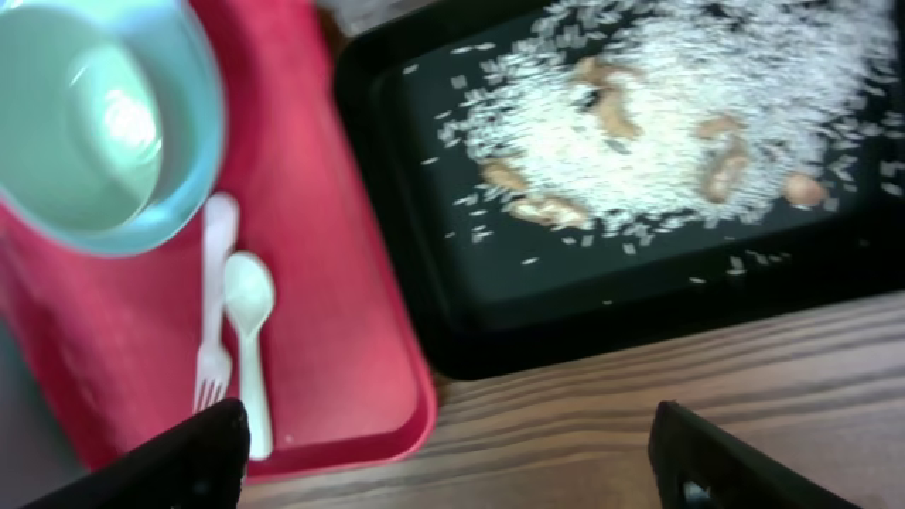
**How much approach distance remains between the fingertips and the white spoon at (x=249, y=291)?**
About 0.186 metres.

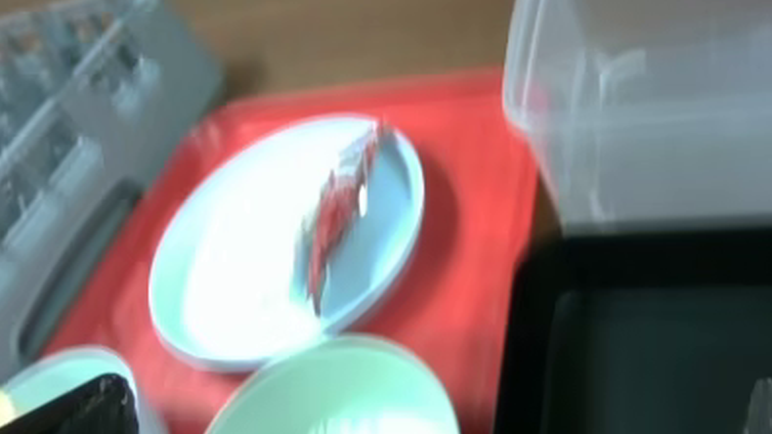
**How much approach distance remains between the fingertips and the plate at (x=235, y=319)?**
About 0.230 metres.

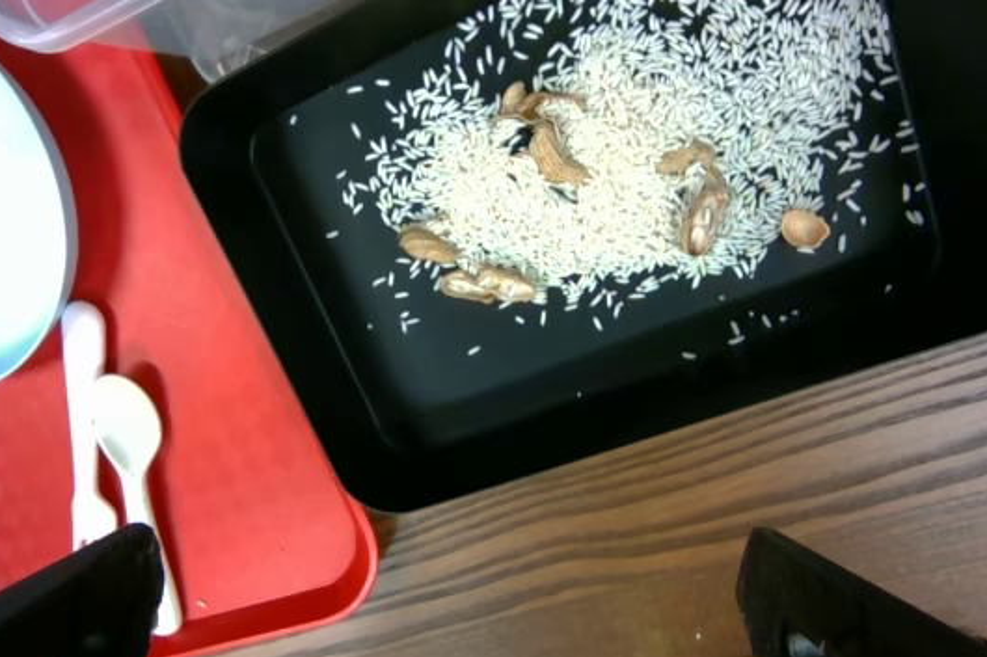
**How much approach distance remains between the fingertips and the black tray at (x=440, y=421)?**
About 0.171 metres.

